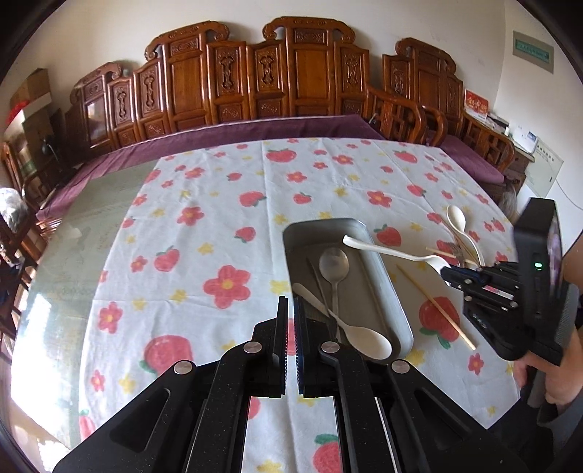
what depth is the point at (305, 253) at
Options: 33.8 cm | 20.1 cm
33.8 cm
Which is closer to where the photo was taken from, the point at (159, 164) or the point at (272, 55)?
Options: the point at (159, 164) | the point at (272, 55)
the point at (159, 164)
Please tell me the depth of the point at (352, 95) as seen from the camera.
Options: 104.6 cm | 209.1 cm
104.6 cm
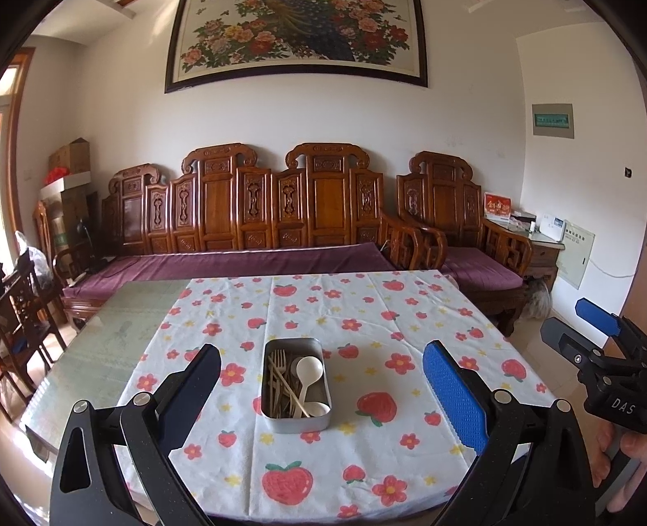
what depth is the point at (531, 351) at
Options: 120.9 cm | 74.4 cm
120.9 cm
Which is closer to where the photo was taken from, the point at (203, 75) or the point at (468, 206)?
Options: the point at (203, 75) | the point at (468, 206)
the point at (203, 75)
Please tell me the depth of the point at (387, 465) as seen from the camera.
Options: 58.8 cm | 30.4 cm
30.4 cm
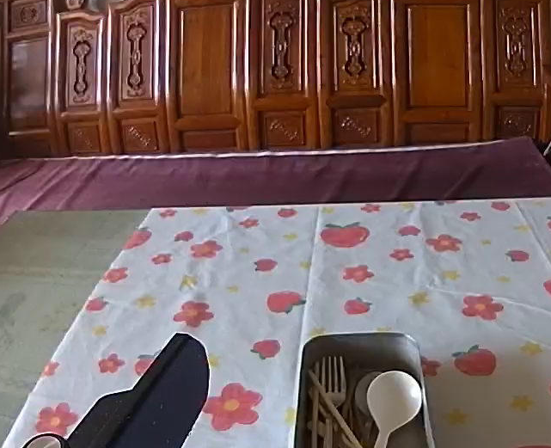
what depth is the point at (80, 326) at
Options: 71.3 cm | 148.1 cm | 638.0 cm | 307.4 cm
71.3 cm
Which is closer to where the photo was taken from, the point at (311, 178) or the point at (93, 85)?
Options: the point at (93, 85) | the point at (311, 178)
the point at (311, 178)
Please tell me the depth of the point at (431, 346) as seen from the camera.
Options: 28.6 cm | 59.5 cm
59.5 cm
